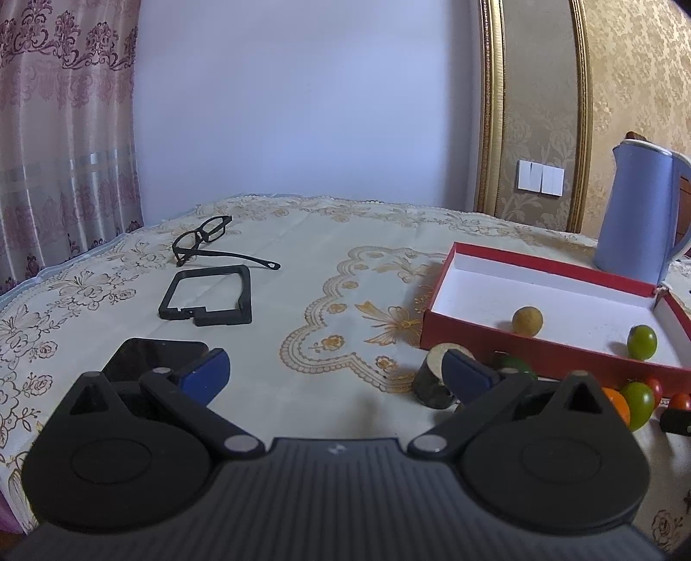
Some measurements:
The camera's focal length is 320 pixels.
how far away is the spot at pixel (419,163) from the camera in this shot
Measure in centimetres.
95.5 centimetres.

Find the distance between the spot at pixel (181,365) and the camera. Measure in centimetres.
20.6 centimetres.

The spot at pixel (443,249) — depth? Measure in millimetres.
458 millimetres.

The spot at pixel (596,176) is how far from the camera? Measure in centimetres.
80.6 centimetres.

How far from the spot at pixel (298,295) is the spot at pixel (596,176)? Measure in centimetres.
111.1 centimetres.

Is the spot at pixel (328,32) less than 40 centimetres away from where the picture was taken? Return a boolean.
False

